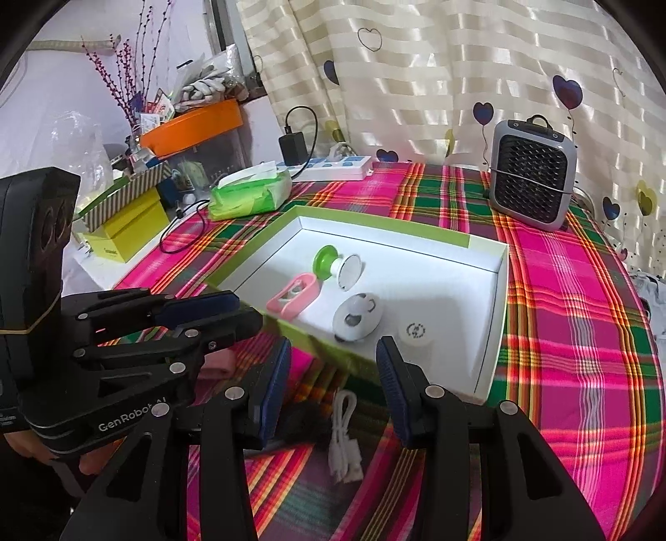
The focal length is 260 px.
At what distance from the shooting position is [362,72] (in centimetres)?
34.8

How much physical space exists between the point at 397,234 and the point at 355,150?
339 millimetres

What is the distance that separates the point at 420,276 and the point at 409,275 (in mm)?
11

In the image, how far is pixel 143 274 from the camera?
1.088ft

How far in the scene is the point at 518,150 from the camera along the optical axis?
21.6cm

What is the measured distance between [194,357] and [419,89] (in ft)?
1.638

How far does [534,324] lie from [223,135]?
0.677 m

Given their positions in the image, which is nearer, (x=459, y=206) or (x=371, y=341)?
(x=371, y=341)

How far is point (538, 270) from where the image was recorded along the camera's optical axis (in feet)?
0.661

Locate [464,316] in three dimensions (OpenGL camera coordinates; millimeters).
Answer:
(106, -30, -184)

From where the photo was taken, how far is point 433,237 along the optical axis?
22.6 cm

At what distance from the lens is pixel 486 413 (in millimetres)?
65

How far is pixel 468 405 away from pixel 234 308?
149 millimetres

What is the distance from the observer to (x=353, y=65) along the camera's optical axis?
0.342m

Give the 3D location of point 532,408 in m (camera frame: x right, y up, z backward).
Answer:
(0.135, -0.087, -0.115)

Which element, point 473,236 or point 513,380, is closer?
point 513,380

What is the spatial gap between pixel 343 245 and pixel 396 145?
1.021 feet

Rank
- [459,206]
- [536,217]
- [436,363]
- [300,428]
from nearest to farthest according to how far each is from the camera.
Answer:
[300,428] < [436,363] < [536,217] < [459,206]

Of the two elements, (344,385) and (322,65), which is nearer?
(344,385)

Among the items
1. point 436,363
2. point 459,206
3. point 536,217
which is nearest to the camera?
point 436,363

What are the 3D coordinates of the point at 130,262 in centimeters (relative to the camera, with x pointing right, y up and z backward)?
(-38.8, 3.2, -38.3)

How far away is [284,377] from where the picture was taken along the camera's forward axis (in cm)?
9.7

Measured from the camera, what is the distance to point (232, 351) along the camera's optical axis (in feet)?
0.652
